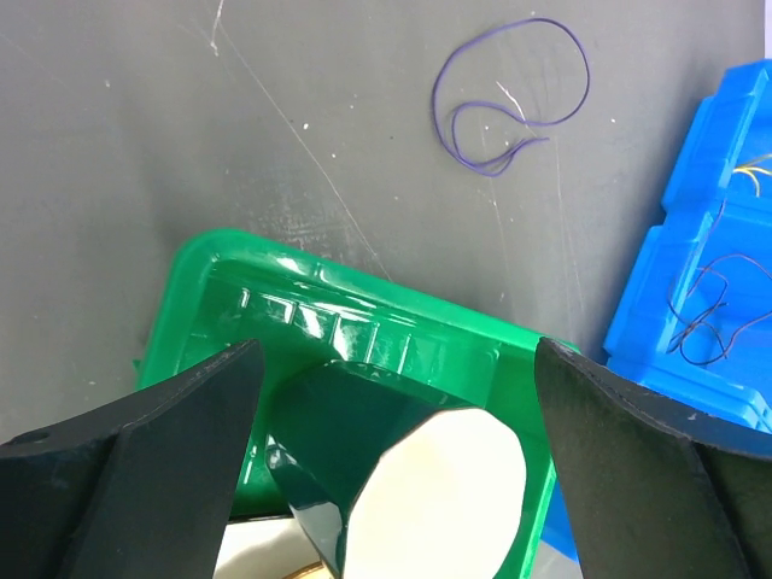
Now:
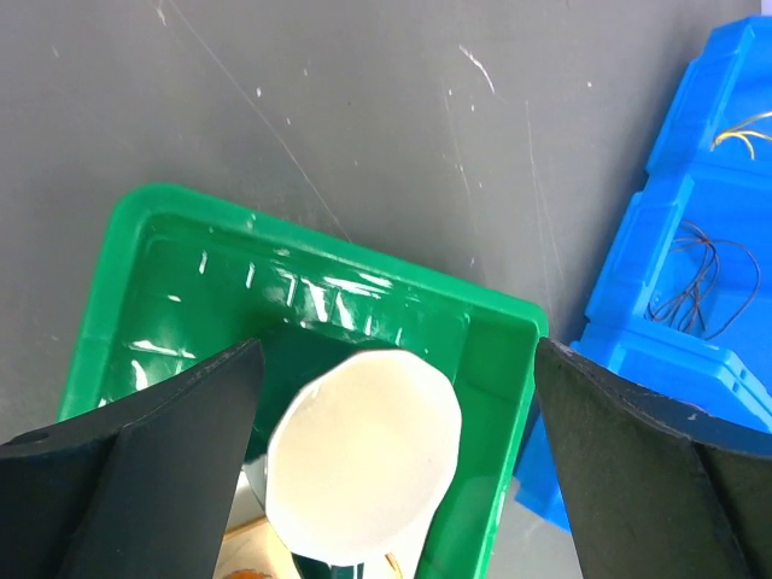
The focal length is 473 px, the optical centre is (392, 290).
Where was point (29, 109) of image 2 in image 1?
[78, 142]
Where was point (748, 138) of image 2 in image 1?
[755, 174]
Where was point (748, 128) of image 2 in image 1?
[756, 165]
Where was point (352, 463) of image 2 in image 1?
[424, 527]
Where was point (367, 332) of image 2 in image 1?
[401, 370]
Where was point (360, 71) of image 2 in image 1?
[403, 106]
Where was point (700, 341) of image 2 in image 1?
[725, 380]
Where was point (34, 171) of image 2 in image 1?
[79, 208]
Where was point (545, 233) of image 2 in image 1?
[570, 267]
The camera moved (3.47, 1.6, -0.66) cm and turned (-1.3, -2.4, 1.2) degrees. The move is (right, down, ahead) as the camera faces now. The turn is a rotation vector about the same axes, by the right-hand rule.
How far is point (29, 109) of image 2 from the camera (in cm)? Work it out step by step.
Match in image 1: (78, 142)
Lens distortion: small
With the camera's turn undone = (78, 142) rotated by (1.3, 2.4, -1.2) degrees = (101, 141)
Disparity in x = 101 - 29 = 72 px
Pixels from centre = 101 - 392 = -291 px
Depth = (focal length * move right - pixels from centre * move ahead) / disparity = (473 * 3.47 - (-291) * (-0.66)) / 72 = (1641.31 - 192.06) / 72 = 1449.25 / 72 = 20.1 cm
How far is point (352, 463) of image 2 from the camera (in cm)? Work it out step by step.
Match in image 1: (424, 527)
Lens distortion: small
With the camera's turn undone = (424, 527) rotated by (1.3, 2.4, -1.2) degrees = (448, 514)
Disparity in x = 448 - 352 = 96 px
Pixels from centre = 448 - 392 = 56 px
Depth = (focal length * move right - pixels from centre * move ahead) / disparity = (473 * 3.47 - 56 * (-0.66)) / 96 = (1641.31 - (-36.96)) / 96 = 1678.27 / 96 = 17.5 cm
